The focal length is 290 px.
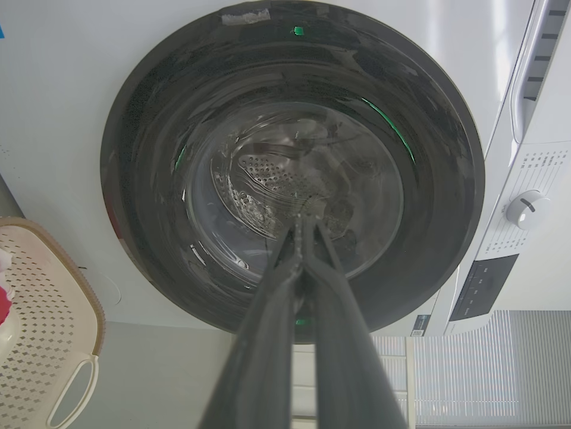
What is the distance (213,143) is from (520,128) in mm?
395

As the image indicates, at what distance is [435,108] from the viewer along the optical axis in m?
0.300

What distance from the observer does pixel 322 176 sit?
43.6 cm

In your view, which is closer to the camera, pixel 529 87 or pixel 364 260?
pixel 529 87

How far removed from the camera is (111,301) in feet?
1.961

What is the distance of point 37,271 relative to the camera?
1.510 feet

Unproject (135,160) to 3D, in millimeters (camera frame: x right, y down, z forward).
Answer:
(-192, -69, 385)

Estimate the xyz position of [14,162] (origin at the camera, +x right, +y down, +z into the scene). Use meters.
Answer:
(-0.414, -0.079, 0.459)

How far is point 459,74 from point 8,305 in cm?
70.7

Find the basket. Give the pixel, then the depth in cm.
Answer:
[43,316], 51.9 cm

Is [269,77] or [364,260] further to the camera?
[364,260]

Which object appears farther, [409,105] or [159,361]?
[159,361]

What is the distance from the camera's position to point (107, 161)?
386mm

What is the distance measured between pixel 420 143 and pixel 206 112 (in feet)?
0.832

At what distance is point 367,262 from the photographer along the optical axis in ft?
1.488

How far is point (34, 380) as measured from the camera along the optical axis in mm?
485

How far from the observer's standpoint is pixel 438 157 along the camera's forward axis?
1.086 ft

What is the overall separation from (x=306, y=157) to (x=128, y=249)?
0.967 feet
